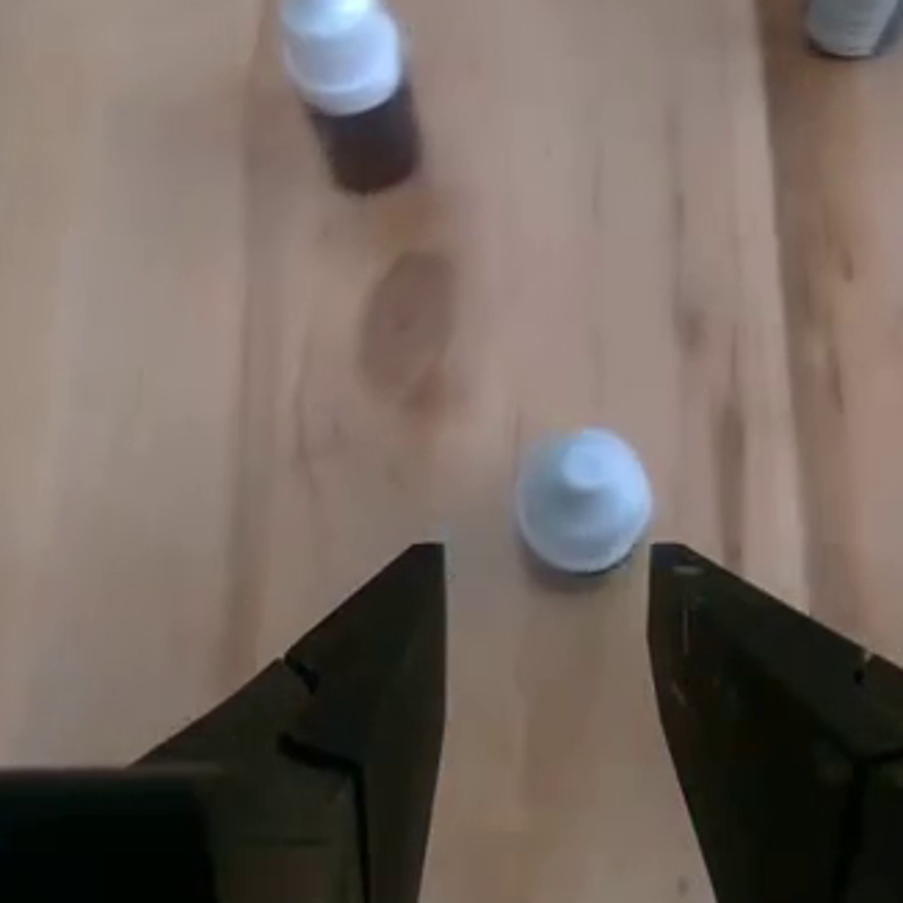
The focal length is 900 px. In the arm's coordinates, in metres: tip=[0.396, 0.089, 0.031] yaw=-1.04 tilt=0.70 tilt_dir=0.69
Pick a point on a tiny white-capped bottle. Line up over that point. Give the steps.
Tiny white-capped bottle: pixel (581, 501)
Where the gripper would land: (566, 614)
Offset right in the picture ≈ 0.004 m
Offset up in the picture ≈ 0.008 m
Picture right, in the arm's axes = (cos(yaw), sin(yaw)) = (cos(-1.04), sin(-1.04)) = (0.506, -0.862)
Picture up, in the arm's axes = (-sin(yaw), cos(yaw)) = (0.862, 0.506)
Move = offset right × picture right + offset up × picture up = 0.004 × (0.506, -0.862) + 0.008 × (0.862, 0.506) = (0.009, 0.001) m
Goal = tip + move = (0.396, 0.089) + (0.009, 0.001) = (0.405, 0.090) m
Length of the move = √(0.009² + 0.001²) = 0.009 m
Lined up before moving (within 0.02 m)? 0.009 < 0.02, so yes
